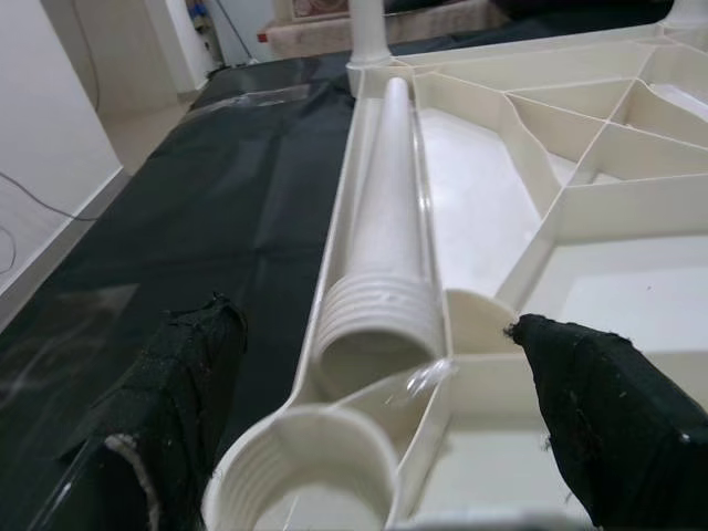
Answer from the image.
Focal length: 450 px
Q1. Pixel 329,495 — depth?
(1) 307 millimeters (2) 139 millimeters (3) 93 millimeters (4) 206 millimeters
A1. 2

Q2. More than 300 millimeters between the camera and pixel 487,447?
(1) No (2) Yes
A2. 1

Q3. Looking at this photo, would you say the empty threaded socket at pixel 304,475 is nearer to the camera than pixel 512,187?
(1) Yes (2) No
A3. 1

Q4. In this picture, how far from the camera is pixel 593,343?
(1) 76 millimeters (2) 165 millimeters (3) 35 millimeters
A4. 1

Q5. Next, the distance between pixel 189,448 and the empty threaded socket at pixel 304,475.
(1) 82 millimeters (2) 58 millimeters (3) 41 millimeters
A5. 1

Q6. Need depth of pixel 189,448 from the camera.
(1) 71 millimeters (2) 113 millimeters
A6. 1

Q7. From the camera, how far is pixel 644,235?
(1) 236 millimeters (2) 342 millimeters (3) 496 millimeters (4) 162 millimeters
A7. 1

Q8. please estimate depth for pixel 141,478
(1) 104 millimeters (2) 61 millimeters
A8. 2

